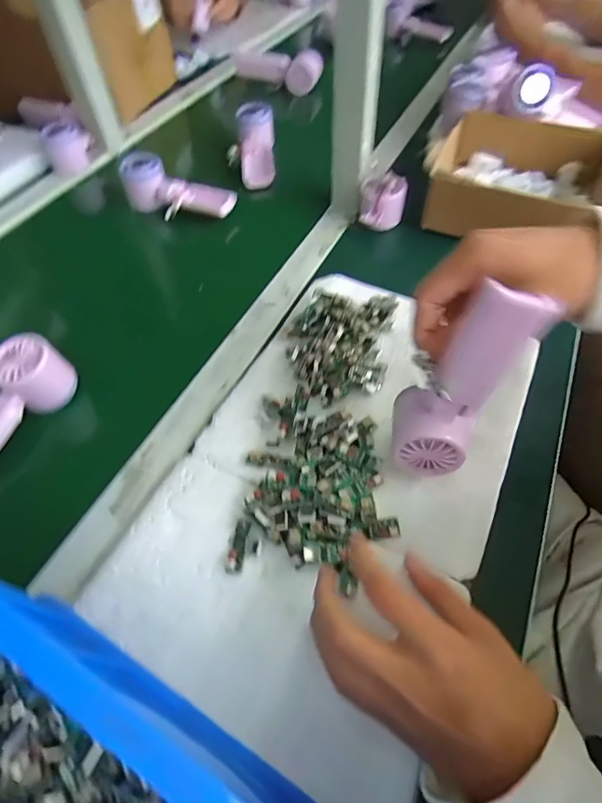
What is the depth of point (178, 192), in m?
0.594
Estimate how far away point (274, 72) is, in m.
0.844
